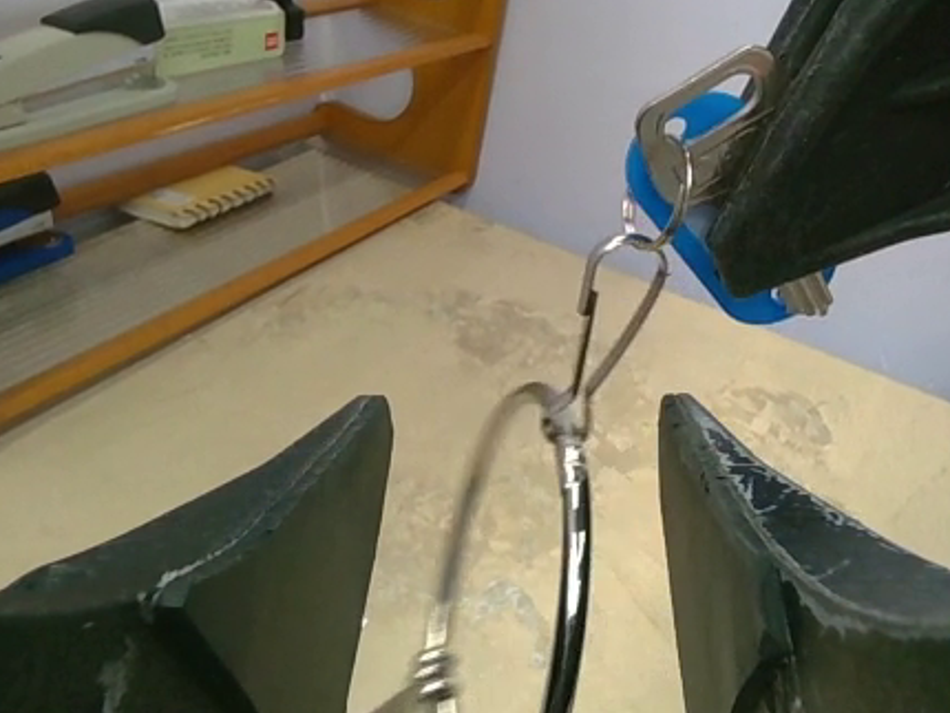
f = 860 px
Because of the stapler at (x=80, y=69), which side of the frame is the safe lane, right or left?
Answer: right
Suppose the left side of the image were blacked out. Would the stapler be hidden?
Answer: yes
